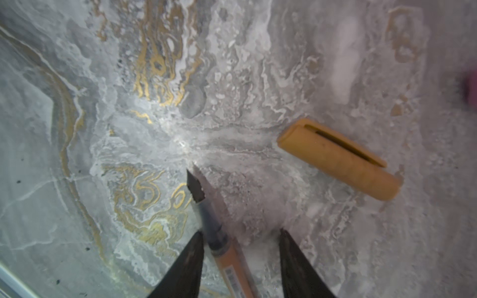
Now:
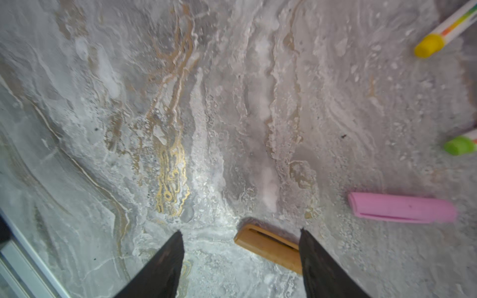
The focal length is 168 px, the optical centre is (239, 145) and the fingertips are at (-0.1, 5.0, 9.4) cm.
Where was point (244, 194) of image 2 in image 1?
[300, 68]
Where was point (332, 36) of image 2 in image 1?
out of view
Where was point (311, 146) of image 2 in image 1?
out of view
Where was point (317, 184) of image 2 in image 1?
[426, 55]
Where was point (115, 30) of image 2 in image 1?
out of view
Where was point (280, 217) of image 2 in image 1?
[352, 112]
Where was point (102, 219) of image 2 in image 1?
[27, 108]
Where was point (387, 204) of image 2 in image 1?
out of view
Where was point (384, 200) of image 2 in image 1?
out of view
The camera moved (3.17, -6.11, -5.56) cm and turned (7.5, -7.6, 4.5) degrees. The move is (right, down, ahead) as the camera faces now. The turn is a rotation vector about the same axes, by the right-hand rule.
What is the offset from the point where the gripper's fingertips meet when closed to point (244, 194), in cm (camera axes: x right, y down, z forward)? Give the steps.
In image 1: (300, 68)
Lens distortion: small
Corrected for the turn = (300, 68) rotated by (-7.5, 7.6, -4.5) degrees = (317, 84)
Disparity in y = 84 - 194 = -110 px
Pixels from centre = 84 - 145 = -61 px
Depth = (focal length × move down - pixels from centre × move ahead) / disparity = (168 × (-6.11) - (-61) × (-5.56)) / (-110) = (-1026.48 - 339.16) / (-110) = -1365.64 / (-110) = 12.4 cm
Right of the camera ≈ 0.3 cm
Down from the camera ≈ 3.4 cm
From the fingertips = (right, down, depth) - fingertips = (0.3, 3.4, 12.4) - (-0.1, 5.0, 9.4) = (0.4, -1.6, 3.0) cm
Between the fingers? no
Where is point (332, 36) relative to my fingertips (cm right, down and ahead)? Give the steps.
In image 1: out of view, so can't triangulate
Depth by eye ≈ 11.0 cm
Right of the camera ≈ 6.1 cm
Down from the camera ≈ -6.7 cm
From the fingertips = (right, down, depth) - fingertips = (6.1, -6.7, 11.0) - (-0.1, 5.0, 9.4) = (6.2, -11.7, 1.6) cm
Between the fingers? no
